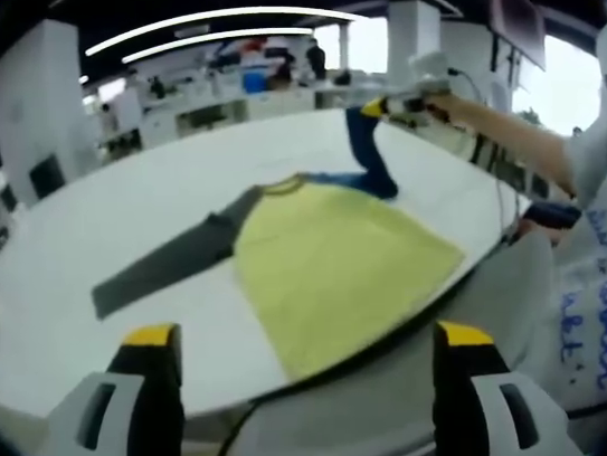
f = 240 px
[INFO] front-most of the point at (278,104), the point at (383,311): the point at (383,311)
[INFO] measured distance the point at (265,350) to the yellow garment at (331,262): 17.8cm
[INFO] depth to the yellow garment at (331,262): 38.5cm
